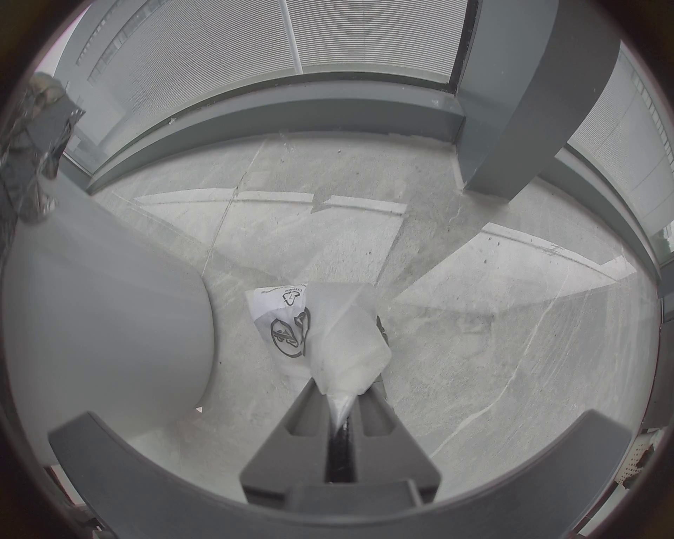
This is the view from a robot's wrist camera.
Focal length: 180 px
From the camera, how far is the spot at pixel column 388, row 392? Report lengths in cm. A rough figure will do.
15 cm.
the depth at the spot at pixel column 277, row 418? Report lengths in cm. A rough figure will do.
16 cm.
Please estimate how far the spot at pixel column 277, row 418 lies from the spot at pixel column 388, row 392. Report lengths in cm. A rough figure will do.
12 cm.
